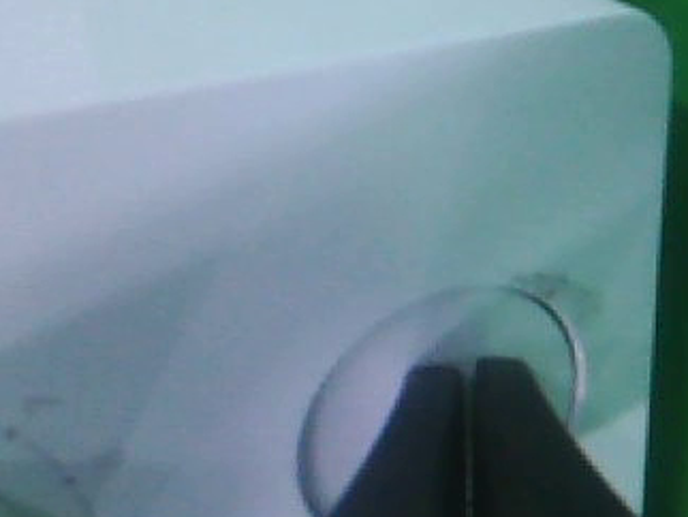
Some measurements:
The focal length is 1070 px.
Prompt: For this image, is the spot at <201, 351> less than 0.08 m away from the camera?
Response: no

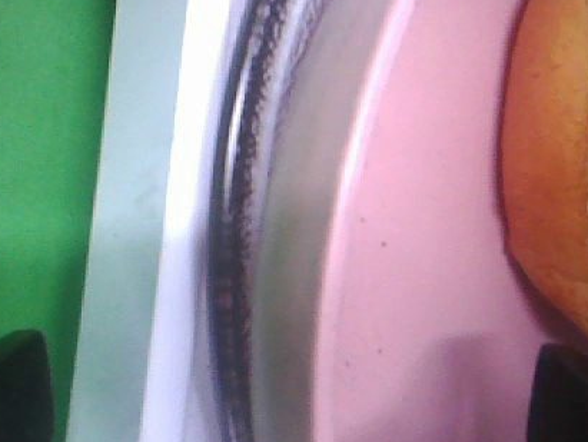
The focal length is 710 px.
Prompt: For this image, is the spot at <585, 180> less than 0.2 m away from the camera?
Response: yes

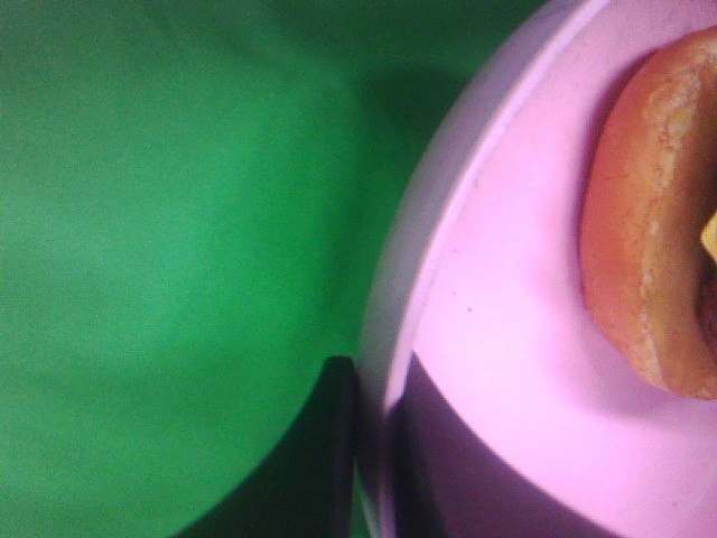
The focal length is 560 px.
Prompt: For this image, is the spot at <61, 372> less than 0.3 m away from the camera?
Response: yes

